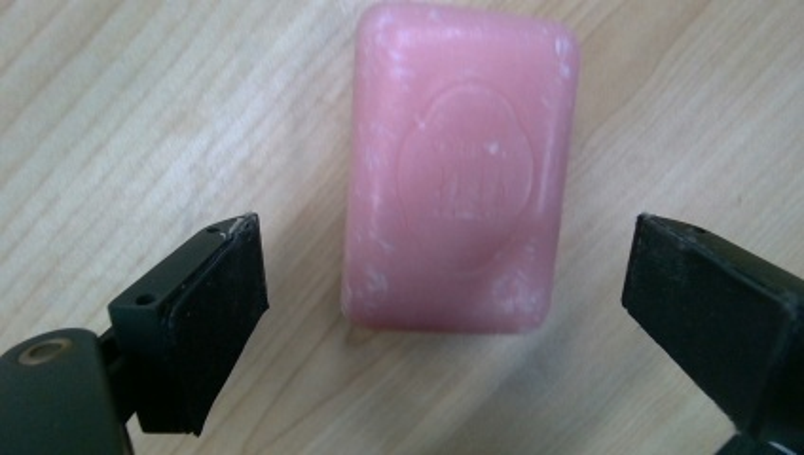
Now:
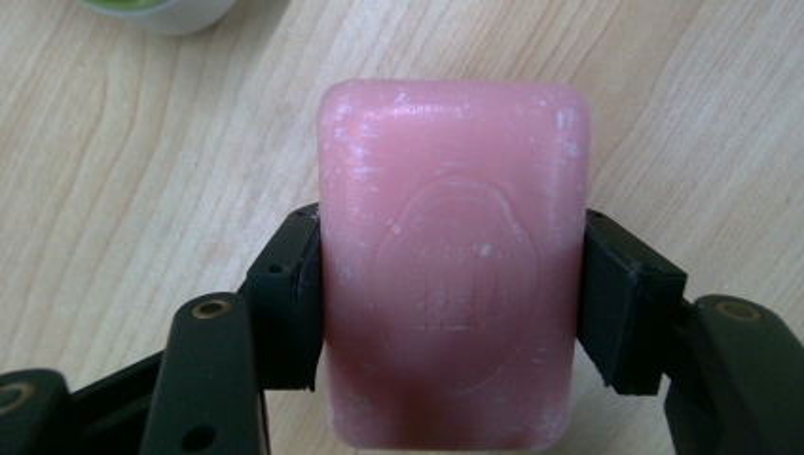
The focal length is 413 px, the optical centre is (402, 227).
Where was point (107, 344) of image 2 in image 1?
[14, 203]
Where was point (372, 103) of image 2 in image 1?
moved
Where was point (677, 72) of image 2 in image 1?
[679, 58]
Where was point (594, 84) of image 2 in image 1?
[607, 47]
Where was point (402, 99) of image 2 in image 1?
moved
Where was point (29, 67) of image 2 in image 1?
out of view
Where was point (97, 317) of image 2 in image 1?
[9, 168]
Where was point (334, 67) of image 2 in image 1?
out of view
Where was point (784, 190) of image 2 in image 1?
[738, 189]
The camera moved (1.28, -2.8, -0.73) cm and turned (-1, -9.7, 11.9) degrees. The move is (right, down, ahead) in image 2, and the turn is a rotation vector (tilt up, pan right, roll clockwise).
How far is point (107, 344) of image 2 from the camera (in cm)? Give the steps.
In image 1: (14, 203)
Lens distortion: small
Corrected for the turn = (14, 203) rotated by (1, 9.7, -11.9) degrees = (130, 263)
Parallax in y = 263 - 344 = -81 px
Pixels from centre = 263 - 227 = 36 px
Depth = (focal length * move down - pixels from centre * move ahead) / parallax = (413 * (-2.8) - 36 * (-0.73)) / (-81) = (-1156.4 - (-26.28)) / (-81) = -1130.12 / (-81) = 14.0 cm
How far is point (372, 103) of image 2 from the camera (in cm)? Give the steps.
In image 1: it moved, so can't triangulate
Depth by eye ≈ 7.2 cm
